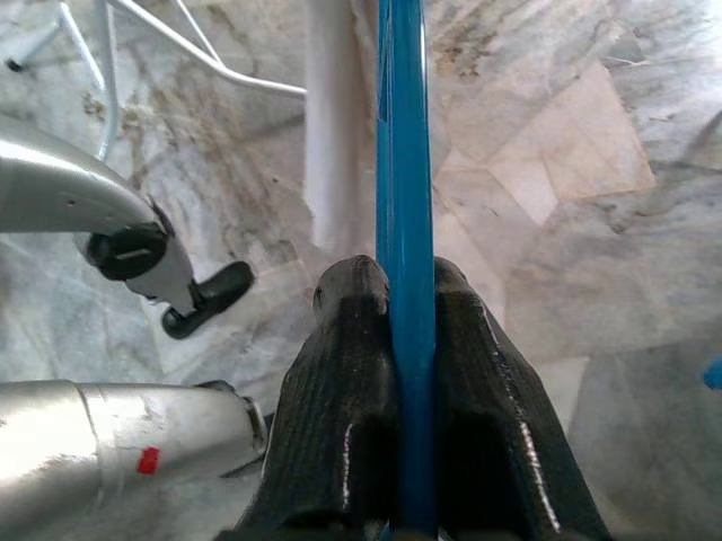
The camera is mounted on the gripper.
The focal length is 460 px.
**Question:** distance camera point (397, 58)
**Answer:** 0.076 m

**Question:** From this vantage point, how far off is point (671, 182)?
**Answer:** 0.878 m

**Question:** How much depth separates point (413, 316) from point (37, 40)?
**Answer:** 0.988 m

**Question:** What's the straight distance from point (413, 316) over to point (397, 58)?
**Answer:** 0.043 m

